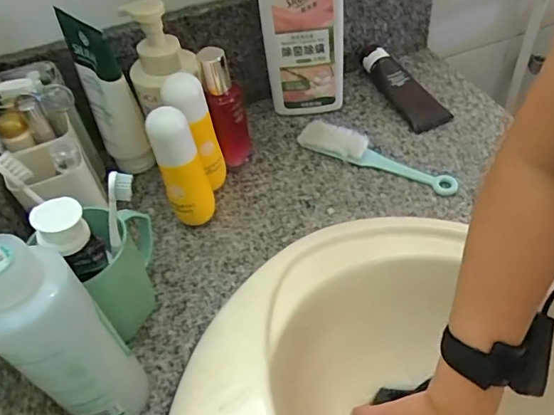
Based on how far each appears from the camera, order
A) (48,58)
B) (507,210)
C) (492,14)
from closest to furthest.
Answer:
1. (507,210)
2. (48,58)
3. (492,14)

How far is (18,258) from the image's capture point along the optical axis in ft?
0.952

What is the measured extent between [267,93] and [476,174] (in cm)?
31.1

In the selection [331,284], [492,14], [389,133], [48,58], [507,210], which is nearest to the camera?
[507,210]

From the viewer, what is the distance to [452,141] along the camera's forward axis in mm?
607

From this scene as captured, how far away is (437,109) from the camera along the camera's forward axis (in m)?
0.636

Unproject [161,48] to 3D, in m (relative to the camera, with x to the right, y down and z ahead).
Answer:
(-0.124, -0.171, 0.524)

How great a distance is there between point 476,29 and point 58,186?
670 mm

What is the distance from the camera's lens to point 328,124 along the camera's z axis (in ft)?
2.059

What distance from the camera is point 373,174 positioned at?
585 mm

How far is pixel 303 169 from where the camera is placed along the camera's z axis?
603mm

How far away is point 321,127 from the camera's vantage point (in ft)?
2.029

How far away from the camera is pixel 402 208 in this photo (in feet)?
1.800

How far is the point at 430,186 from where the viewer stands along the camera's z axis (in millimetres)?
563

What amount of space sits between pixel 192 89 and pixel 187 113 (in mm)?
25

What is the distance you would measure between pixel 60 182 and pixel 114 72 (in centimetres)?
12.8

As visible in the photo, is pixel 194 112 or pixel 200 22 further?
pixel 200 22

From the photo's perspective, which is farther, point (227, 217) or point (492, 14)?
point (492, 14)

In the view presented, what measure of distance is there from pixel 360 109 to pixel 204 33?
22.9cm

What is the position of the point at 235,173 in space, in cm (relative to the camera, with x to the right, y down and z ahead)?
(-5.2, -4.3, 60.9)

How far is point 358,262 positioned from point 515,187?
208mm

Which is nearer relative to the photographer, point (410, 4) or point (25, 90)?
point (25, 90)

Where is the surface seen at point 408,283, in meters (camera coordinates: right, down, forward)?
(0.140, 0.081, 0.512)
